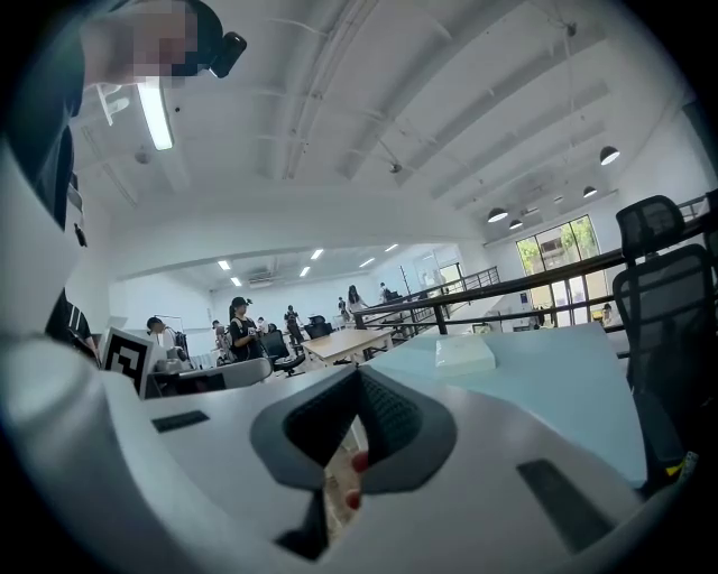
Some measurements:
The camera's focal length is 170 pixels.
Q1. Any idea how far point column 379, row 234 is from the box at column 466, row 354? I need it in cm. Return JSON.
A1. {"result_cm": 303.7}

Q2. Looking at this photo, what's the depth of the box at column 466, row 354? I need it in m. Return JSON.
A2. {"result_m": 0.640}

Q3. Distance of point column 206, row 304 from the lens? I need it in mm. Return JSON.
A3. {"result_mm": 5387}

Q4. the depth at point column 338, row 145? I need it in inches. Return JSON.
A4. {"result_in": 95.1}

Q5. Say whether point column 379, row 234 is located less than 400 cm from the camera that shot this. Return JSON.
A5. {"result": true}

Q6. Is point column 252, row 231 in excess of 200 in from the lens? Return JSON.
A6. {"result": false}

